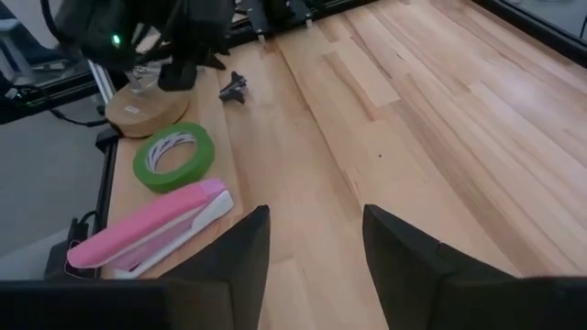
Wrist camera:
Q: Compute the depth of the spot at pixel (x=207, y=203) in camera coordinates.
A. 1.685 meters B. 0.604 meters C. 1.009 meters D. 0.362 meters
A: D
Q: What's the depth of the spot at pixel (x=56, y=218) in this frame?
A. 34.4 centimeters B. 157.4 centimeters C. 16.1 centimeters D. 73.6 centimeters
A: B
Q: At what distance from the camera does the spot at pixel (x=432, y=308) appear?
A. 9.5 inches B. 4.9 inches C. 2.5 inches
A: C
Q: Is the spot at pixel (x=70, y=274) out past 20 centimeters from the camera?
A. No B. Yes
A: B
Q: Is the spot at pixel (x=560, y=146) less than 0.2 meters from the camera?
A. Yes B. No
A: B
